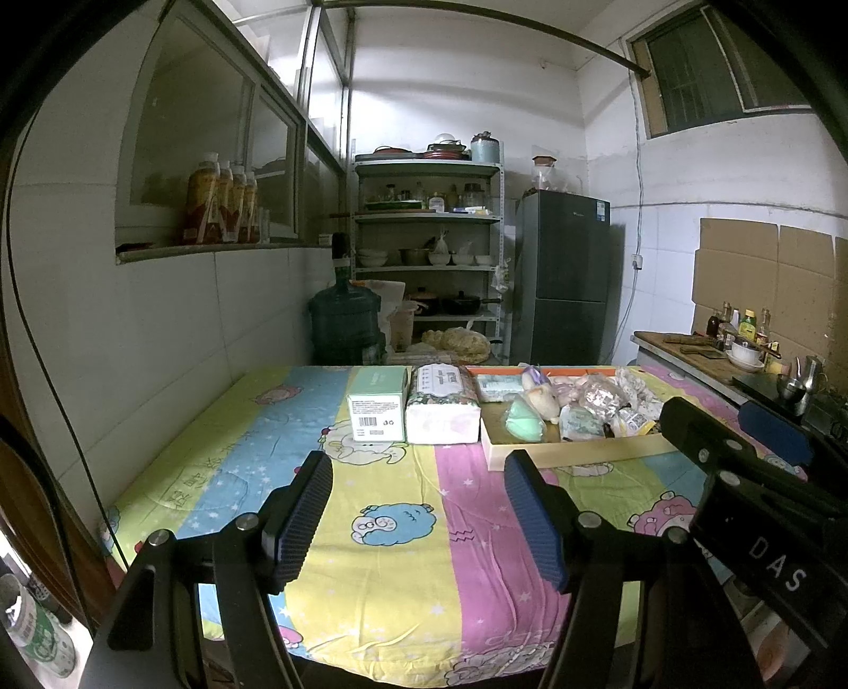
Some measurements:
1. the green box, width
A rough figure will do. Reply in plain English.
In reality, the green box is 7 cm wide.
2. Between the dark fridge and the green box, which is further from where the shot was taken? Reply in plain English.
Out of the green box and the dark fridge, the one further from the camera is the dark fridge.
